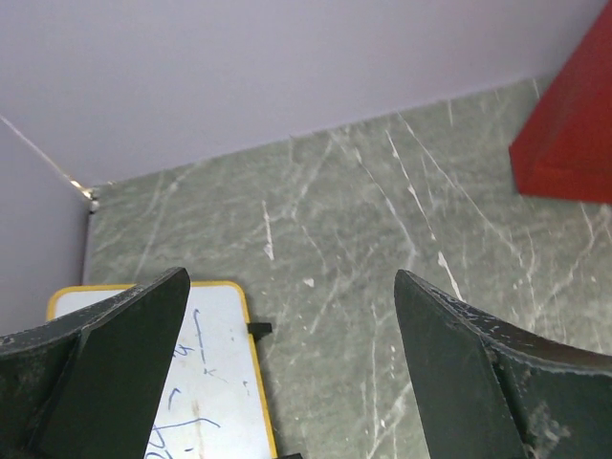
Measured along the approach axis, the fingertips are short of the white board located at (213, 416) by 1.9 cm.
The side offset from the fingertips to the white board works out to 9.6 cm to the left.
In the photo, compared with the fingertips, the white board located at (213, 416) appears lower.
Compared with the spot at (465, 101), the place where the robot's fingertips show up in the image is lower.
